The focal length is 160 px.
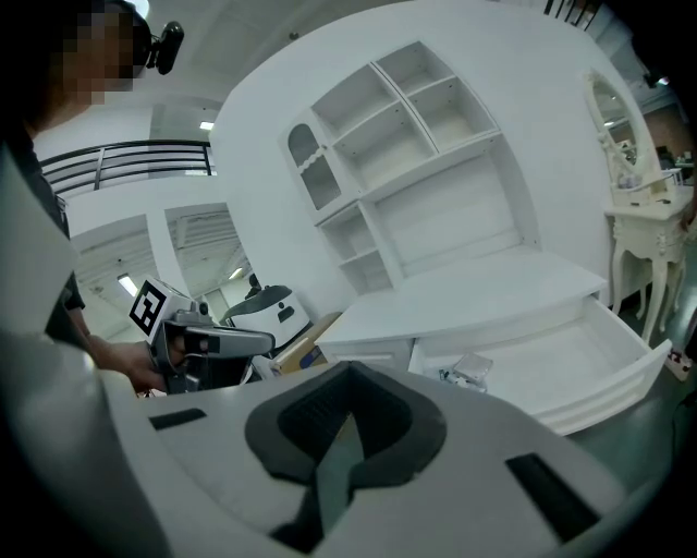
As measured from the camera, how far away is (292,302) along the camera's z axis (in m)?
1.32

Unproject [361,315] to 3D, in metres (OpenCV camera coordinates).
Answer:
(0.053, 0.164, 0.750)

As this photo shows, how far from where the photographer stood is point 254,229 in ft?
5.26

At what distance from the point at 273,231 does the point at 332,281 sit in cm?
77.0

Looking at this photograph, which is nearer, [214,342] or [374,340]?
[214,342]

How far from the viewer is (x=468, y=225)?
0.75 metres

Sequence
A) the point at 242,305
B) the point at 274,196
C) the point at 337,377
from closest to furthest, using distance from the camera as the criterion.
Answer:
the point at 337,377 < the point at 242,305 < the point at 274,196

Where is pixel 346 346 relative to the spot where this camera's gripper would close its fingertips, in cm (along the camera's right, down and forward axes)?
(-0.4, 19.6, 49.0)

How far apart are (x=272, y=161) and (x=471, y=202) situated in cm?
154.9

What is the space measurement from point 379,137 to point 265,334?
1079 millimetres

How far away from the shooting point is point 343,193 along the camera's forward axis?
0.75 metres

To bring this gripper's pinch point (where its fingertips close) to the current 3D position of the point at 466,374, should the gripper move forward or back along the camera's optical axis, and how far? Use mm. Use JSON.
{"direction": "forward", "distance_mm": 247}

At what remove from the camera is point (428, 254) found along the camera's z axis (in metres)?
0.91

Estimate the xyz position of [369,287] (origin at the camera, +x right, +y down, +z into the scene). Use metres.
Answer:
(0.142, 0.050, 1.153)

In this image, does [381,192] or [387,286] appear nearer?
[381,192]

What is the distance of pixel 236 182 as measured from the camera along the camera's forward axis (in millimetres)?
1528

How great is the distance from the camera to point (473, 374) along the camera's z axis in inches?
13.49

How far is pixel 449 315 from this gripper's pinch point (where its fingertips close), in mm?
450

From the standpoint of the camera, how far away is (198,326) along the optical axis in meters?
0.17

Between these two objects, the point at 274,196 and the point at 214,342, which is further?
the point at 274,196

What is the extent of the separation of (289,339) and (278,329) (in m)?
0.11

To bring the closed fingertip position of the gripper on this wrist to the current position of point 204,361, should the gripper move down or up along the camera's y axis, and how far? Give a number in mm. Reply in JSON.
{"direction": "down", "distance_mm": 49}

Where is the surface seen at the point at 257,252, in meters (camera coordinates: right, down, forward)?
(-1.037, -0.314, 1.697)

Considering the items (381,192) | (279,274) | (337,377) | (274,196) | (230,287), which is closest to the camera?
(337,377)

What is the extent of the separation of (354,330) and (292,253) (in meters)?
1.06

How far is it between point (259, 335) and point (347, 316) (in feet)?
2.15

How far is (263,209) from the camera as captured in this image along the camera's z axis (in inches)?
56.66
